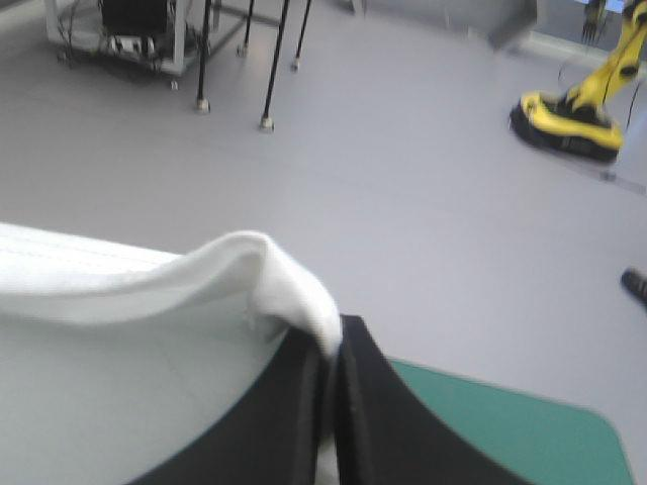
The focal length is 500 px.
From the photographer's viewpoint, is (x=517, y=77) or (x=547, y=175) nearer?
(x=547, y=175)

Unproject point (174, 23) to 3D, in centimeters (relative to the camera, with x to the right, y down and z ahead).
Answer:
(-76.3, -100.8, 259.4)

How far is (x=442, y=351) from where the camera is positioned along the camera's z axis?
1673 millimetres

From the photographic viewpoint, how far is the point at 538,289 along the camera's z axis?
2034 mm

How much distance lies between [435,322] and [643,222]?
1.61 meters

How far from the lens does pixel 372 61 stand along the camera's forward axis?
363.6cm

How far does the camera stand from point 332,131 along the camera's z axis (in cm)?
268.2

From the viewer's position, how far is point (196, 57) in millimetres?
2852

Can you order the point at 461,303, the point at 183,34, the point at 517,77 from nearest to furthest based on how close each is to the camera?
the point at 461,303
the point at 183,34
the point at 517,77

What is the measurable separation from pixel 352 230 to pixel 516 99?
2240 millimetres

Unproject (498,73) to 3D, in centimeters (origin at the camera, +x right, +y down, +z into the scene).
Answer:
(141.6, -117.2, 403.8)

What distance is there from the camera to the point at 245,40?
3365 millimetres

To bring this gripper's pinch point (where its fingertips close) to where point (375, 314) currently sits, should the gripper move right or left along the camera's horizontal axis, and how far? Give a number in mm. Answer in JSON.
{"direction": "right", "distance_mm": 182}

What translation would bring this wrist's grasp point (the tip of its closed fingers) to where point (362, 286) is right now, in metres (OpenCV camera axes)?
(0.145, 0.215, 1.702)

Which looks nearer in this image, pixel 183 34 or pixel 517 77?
pixel 183 34

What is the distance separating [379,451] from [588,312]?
2.23 m

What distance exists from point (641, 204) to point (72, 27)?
10.692 ft

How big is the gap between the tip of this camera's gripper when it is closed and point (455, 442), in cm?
5.6

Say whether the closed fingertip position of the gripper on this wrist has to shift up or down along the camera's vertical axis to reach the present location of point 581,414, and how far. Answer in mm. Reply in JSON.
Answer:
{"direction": "down", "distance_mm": 216}

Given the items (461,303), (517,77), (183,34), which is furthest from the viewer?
(517,77)

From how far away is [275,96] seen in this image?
2.86 m

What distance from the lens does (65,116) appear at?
7.422 ft

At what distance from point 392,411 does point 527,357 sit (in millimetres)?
1863

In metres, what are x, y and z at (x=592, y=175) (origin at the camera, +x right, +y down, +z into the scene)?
(1.577, -0.256, 2.940)

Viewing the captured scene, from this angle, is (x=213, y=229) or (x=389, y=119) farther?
(x=389, y=119)

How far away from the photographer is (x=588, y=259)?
7.507 ft

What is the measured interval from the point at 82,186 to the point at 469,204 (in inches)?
66.93
